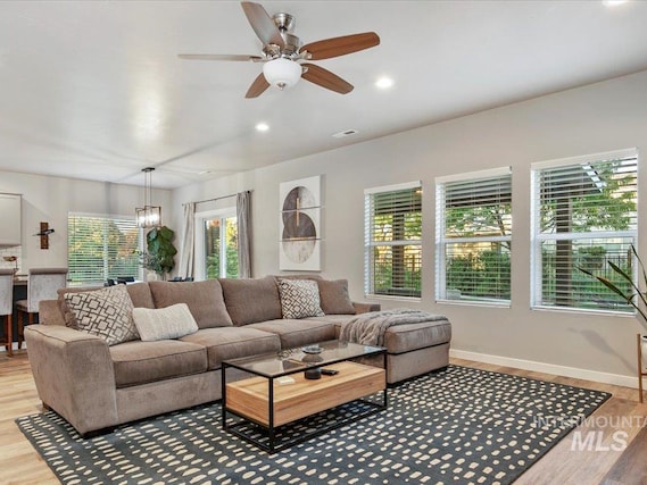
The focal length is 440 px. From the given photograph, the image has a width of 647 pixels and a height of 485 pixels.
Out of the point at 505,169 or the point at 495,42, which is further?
the point at 505,169

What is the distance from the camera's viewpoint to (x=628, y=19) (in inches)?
114

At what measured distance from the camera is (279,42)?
2.54m

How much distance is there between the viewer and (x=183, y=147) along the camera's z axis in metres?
6.00

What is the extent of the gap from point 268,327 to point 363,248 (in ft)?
7.45

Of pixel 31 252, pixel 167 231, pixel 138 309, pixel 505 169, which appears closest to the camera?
pixel 138 309

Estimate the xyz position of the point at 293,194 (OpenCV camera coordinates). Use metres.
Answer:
(-0.46, -0.74, 6.79)

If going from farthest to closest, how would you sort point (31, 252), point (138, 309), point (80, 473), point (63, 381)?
point (31, 252), point (138, 309), point (63, 381), point (80, 473)

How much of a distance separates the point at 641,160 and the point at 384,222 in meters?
2.73

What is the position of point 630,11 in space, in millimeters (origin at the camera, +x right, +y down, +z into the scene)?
(1905, -1434, 2804)

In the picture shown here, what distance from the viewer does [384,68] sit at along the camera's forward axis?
11.8ft

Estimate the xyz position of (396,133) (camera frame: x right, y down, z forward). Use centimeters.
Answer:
(90, -135, 549)

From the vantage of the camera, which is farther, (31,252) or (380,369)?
(31,252)

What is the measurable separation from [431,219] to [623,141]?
1.94 meters

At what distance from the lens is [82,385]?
2604 mm

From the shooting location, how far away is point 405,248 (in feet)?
18.0

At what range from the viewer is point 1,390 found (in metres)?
3.74

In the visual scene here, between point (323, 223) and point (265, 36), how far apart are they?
13.2ft

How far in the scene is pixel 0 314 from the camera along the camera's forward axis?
195 inches

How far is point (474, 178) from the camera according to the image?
4.81m

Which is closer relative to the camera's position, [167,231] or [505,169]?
[505,169]

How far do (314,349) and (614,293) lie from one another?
109 inches

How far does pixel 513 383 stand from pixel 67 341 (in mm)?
3478
